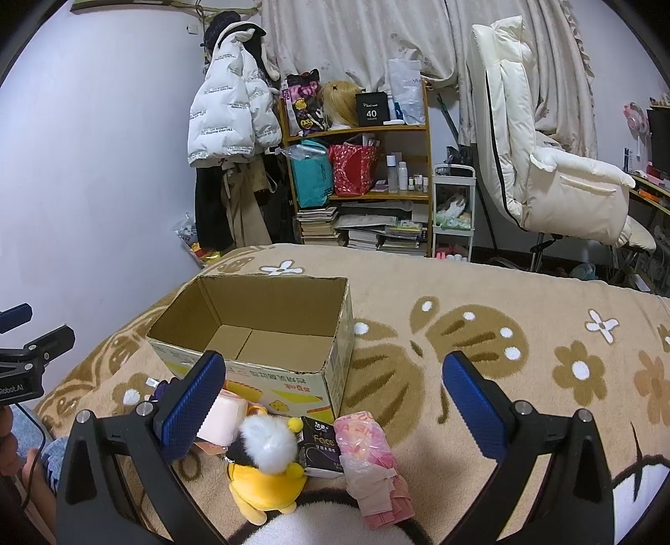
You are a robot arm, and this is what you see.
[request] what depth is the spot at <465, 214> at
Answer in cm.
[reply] Roughly 107 centimetres.
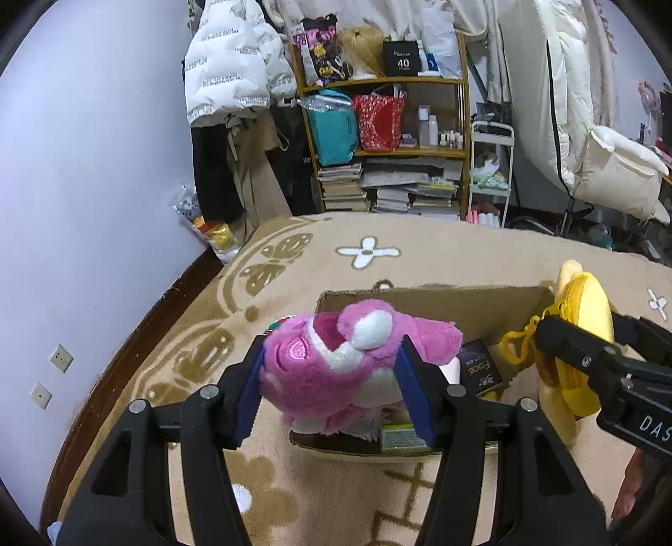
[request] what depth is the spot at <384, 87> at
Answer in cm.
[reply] Roughly 84 centimetres.
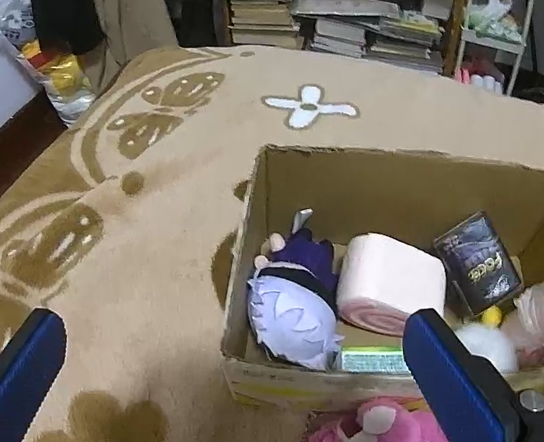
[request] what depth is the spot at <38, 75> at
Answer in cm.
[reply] Roughly 102 centimetres.
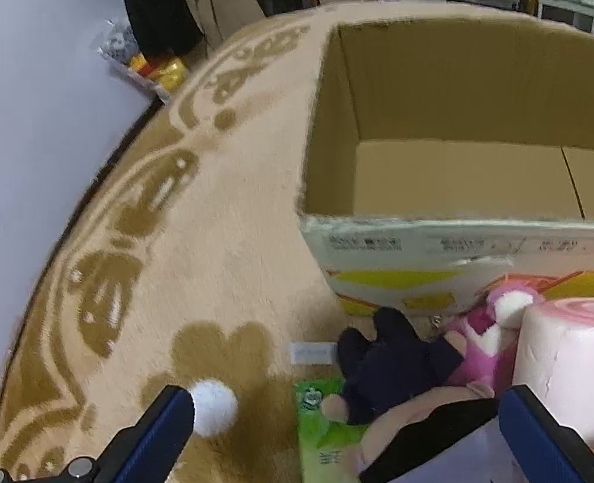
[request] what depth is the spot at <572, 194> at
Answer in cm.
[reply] Roughly 21 centimetres.
